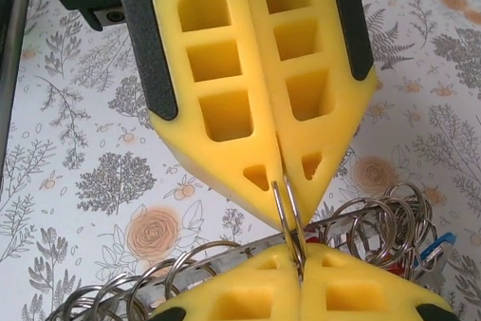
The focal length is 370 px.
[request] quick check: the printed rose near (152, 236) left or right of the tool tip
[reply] left
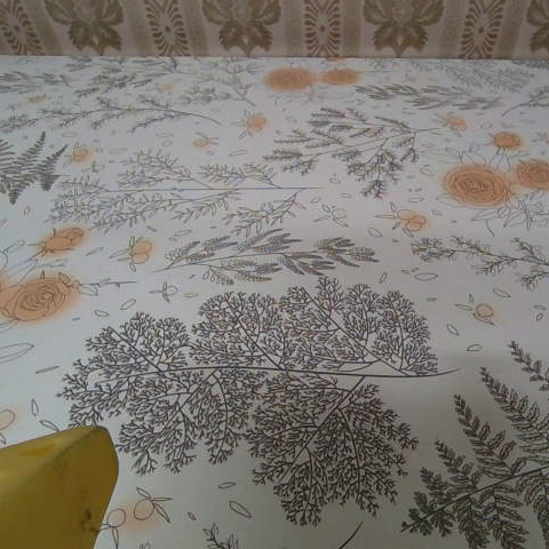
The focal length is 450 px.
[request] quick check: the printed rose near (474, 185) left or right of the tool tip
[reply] right
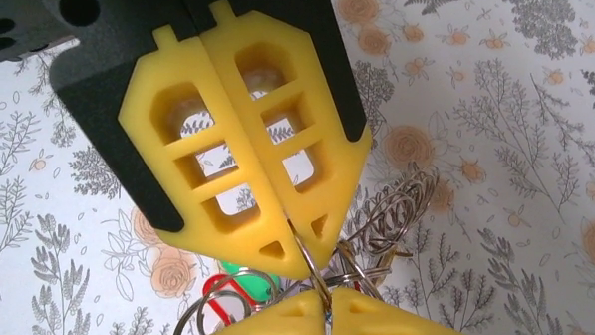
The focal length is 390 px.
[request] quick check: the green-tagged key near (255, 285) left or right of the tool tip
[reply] left
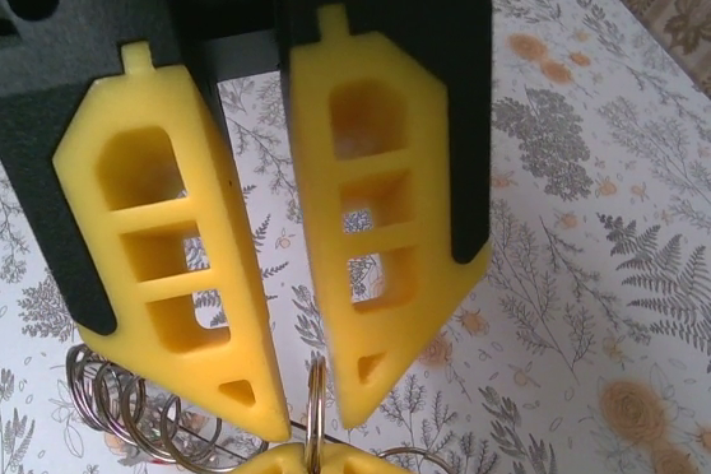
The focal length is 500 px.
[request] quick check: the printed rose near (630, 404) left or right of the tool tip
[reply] right
